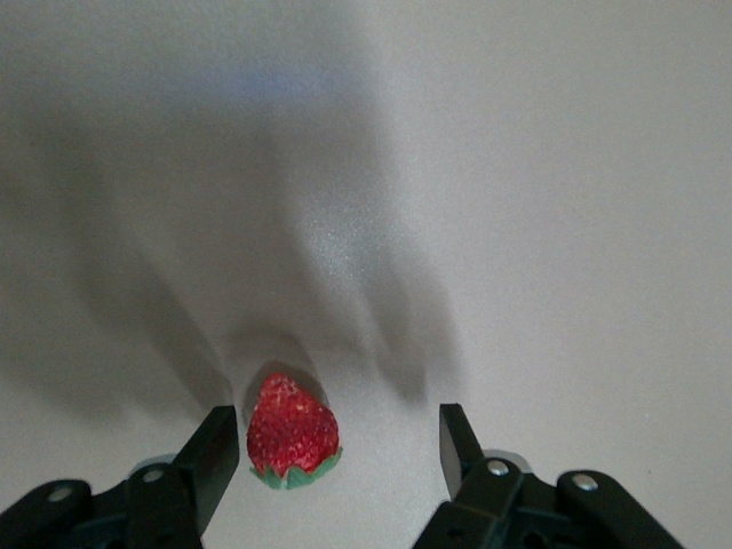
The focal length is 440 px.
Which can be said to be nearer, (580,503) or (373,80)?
(580,503)

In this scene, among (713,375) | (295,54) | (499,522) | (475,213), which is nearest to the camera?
(499,522)

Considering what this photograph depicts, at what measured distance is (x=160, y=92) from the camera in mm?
130

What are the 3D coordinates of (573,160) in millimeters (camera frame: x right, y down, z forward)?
(75, -42, 161)

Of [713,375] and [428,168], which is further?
[713,375]

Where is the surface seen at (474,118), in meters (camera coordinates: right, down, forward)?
(0.036, -0.054, 0.150)

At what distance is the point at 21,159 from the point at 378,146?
0.106 metres

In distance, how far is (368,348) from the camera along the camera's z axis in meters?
0.162

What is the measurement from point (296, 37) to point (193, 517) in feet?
0.432

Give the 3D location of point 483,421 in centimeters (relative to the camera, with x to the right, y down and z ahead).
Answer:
(4.6, 5.9, 17.9)

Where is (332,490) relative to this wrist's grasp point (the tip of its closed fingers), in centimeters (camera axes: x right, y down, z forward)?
(-0.4, 2.4, 0.8)

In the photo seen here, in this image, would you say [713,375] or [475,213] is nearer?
[475,213]

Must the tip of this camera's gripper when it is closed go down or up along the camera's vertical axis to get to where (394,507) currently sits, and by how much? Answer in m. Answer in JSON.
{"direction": "down", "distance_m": 0.034}

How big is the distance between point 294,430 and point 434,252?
0.252 feet

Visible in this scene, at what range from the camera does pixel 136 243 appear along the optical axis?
0.455 feet

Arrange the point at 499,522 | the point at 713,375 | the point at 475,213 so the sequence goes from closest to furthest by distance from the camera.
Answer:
the point at 499,522 → the point at 475,213 → the point at 713,375

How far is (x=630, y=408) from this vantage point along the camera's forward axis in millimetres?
192

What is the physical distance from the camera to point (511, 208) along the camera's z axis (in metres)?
0.161

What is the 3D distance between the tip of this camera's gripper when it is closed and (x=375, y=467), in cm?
2.3

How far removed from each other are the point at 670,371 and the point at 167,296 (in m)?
0.207

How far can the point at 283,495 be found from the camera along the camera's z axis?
0.168 m

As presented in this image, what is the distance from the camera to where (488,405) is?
178 mm

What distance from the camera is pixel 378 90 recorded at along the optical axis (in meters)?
0.142

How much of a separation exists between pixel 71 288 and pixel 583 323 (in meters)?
0.185

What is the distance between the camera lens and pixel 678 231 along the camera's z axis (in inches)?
6.98

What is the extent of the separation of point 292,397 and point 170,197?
75 mm

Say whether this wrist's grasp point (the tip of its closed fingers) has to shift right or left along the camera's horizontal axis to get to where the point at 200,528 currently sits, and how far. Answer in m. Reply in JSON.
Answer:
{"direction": "left", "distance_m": 0.034}
